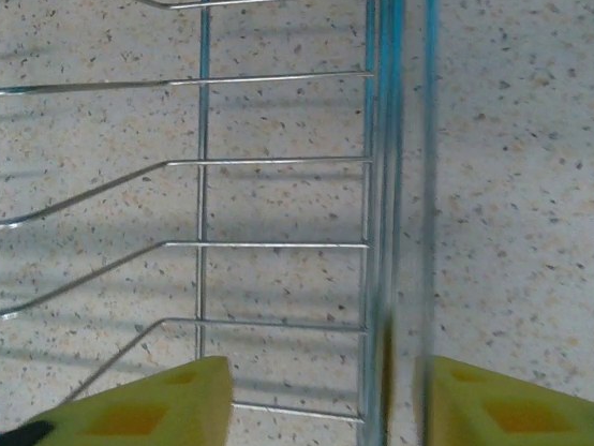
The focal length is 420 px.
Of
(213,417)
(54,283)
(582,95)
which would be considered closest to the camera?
(213,417)

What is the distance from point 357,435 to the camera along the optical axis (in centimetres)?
17.2

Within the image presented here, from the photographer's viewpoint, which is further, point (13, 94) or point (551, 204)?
point (13, 94)

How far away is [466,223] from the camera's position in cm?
16.0

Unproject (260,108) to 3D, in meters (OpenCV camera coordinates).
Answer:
(-0.016, -0.050, 0.183)

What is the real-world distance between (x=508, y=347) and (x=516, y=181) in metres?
0.06

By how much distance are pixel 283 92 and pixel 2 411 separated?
216mm

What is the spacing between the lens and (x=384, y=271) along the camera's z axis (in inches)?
6.64

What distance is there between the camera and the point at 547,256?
15.2cm

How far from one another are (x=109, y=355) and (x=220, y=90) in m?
0.14

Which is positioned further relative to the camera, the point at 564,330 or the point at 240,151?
the point at 240,151

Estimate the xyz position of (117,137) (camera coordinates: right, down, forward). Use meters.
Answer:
(-0.085, -0.041, 0.203)

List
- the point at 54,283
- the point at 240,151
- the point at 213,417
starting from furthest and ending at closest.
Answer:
the point at 54,283, the point at 240,151, the point at 213,417

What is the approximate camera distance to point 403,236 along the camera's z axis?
16.7cm

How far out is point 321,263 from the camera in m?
0.18

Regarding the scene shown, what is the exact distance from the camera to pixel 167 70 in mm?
195

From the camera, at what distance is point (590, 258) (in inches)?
5.83

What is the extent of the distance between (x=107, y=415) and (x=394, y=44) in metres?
0.16

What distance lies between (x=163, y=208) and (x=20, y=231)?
8.3cm

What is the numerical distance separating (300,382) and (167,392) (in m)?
0.11

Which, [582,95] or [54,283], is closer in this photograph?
[582,95]

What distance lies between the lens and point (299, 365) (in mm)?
178

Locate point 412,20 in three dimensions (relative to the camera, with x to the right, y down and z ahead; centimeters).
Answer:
(4.6, -8.1, 16.5)
